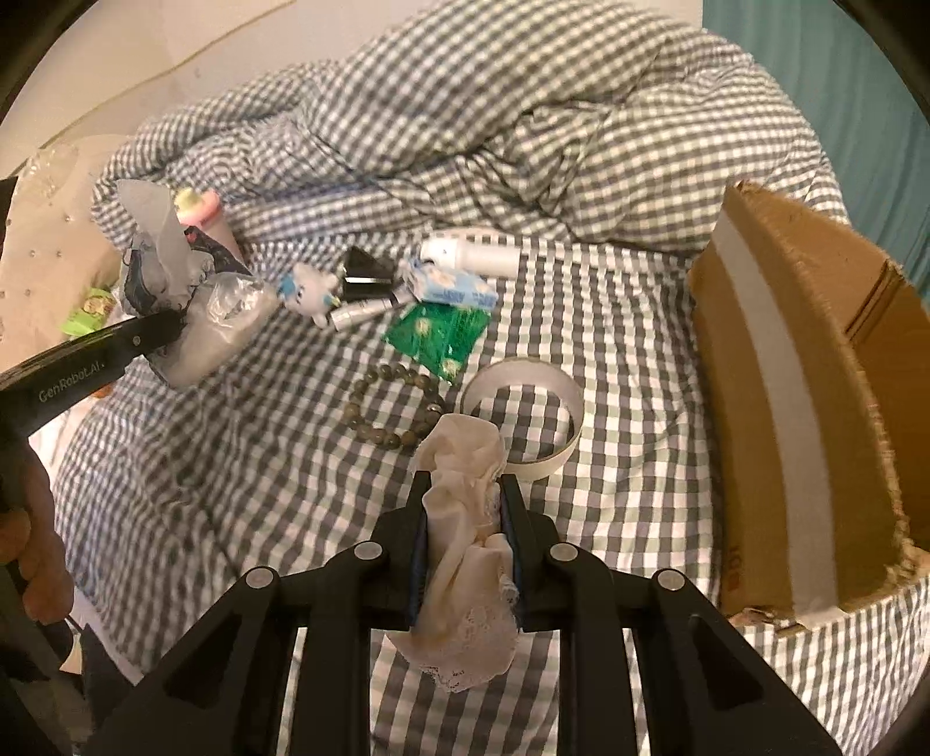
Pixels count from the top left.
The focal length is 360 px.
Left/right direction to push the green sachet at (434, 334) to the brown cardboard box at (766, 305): right.
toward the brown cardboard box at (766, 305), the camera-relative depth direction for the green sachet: closer
